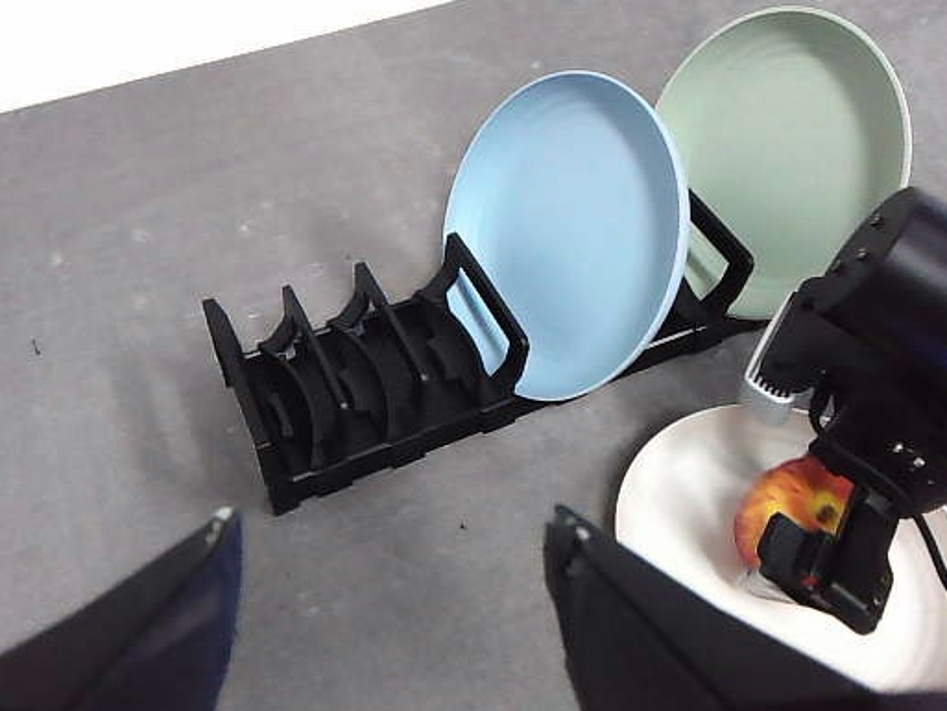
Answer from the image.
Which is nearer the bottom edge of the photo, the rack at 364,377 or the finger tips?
The finger tips are closer to the bottom edge than the rack at 364,377.

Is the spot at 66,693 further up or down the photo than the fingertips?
In the photo, the spot at 66,693 appears further down.

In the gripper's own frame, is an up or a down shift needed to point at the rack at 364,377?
For pointing at the rack at 364,377, the required vertical shift in the end effector's frame is down.

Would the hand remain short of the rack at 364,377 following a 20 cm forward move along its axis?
yes

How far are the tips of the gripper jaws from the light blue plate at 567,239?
About 44.0 cm from the light blue plate at 567,239.

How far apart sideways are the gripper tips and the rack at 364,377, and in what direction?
2.3 cm left, approximately.

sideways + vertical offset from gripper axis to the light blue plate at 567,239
To center the light blue plate at 567,239 on the tool axis, the gripper moves 10.8 cm right and 4.0 cm down.

